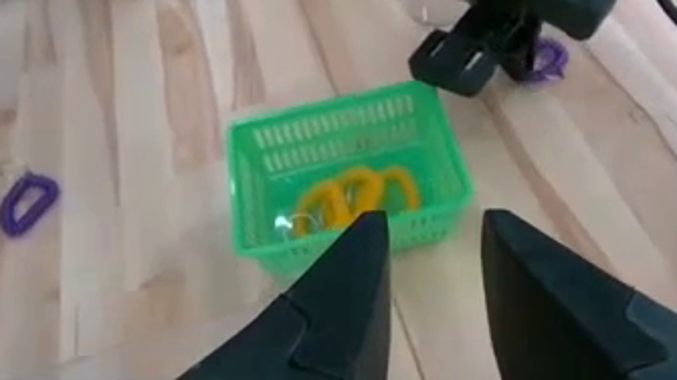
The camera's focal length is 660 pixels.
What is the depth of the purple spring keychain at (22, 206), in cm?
49.0
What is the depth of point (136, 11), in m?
0.663
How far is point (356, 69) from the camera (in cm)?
57.5
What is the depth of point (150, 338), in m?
0.434
